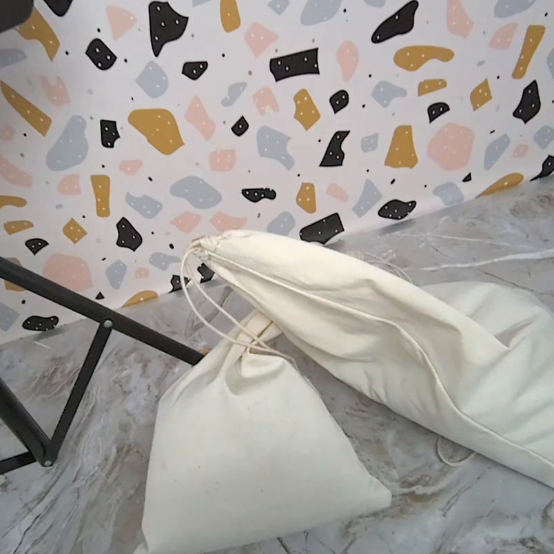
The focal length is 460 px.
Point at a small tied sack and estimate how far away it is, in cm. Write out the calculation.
Position in the image: (252, 451)
Edge pixels: (141, 533), (325, 406)
Span in the image = √((325 - 141)² + (533 - 406)²) = 224 px
Actual span ≈ 15.1 cm
Distance = focal length × actual span / span in the image = 460 × 15.1 / 224 = 31.0 cm
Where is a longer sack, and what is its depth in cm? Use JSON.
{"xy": [459, 379], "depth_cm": 28.2}
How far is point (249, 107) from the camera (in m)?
0.496
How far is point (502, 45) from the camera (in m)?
0.496
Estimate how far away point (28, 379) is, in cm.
55.8
